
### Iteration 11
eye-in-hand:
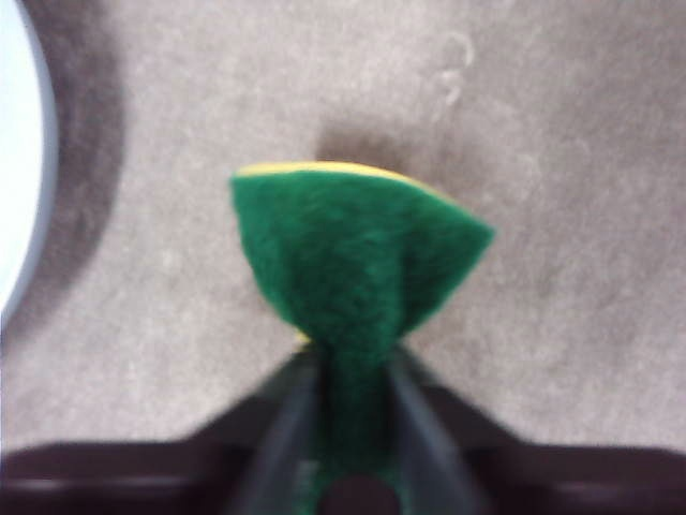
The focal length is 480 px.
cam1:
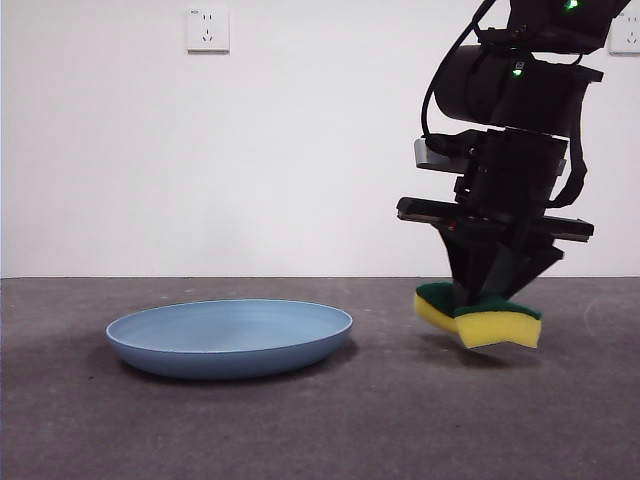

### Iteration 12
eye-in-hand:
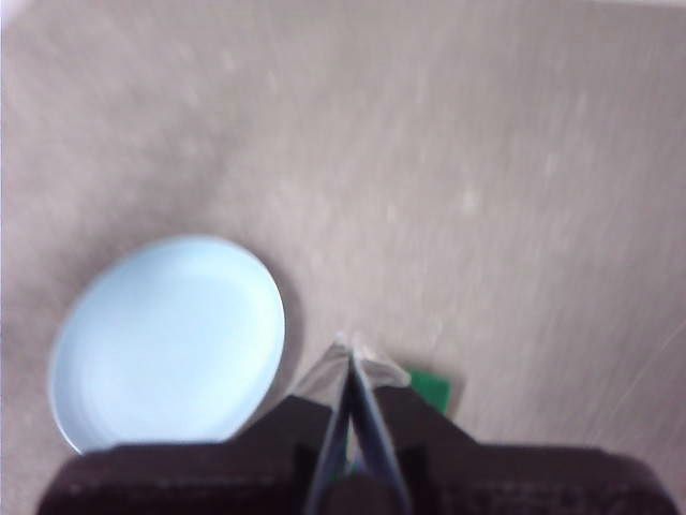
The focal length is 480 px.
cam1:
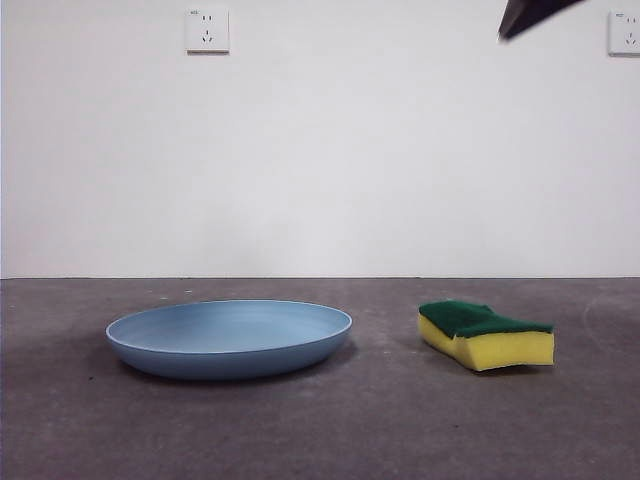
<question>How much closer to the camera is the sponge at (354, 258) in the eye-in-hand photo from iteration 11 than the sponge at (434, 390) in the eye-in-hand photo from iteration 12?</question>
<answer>227 mm.</answer>
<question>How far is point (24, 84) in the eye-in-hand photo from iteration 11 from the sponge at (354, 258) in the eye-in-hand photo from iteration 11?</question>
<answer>~124 mm.</answer>
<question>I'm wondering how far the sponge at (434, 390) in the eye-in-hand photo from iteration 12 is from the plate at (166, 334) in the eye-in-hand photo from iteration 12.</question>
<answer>~238 mm.</answer>
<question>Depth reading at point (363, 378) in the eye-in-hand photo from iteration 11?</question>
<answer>~109 mm.</answer>
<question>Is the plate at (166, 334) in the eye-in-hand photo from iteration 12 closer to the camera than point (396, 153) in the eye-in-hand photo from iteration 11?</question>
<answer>No.</answer>
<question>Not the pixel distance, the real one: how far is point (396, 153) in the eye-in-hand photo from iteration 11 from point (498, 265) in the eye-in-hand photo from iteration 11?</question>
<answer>~50 mm.</answer>
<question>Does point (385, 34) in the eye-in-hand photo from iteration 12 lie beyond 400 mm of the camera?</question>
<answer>Yes.</answer>
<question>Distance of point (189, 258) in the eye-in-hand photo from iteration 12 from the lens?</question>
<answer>~456 mm.</answer>
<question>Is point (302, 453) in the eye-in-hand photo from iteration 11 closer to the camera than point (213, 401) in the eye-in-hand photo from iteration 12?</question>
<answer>Yes.</answer>
